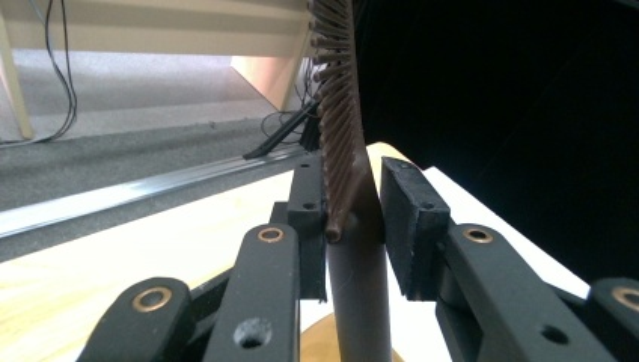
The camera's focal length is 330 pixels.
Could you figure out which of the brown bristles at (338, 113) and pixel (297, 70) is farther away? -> It's pixel (297, 70).
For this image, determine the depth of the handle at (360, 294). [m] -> Looks like 0.097 metres.
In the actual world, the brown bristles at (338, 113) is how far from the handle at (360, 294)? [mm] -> Around 53 millimetres, point to point.
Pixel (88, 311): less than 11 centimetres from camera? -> no
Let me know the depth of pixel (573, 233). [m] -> Looks like 1.004 metres.
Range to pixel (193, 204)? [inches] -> The camera is 13.9 inches from pixel (193, 204).
